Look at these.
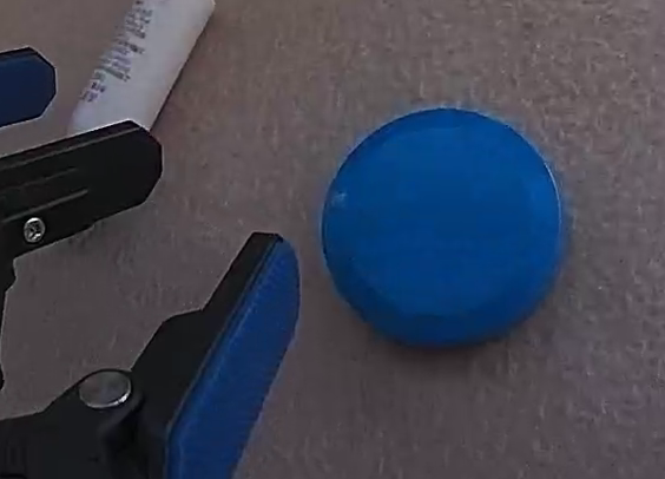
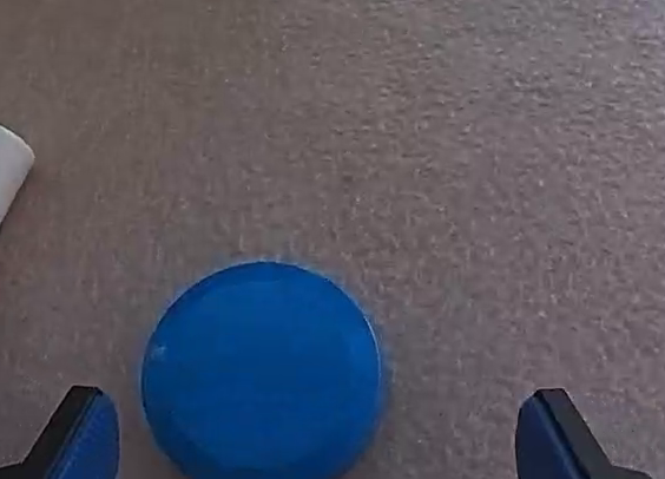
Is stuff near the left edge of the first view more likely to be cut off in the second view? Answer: yes
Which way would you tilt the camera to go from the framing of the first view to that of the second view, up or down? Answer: up
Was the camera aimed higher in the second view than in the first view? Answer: yes
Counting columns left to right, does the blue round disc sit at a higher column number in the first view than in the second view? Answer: yes
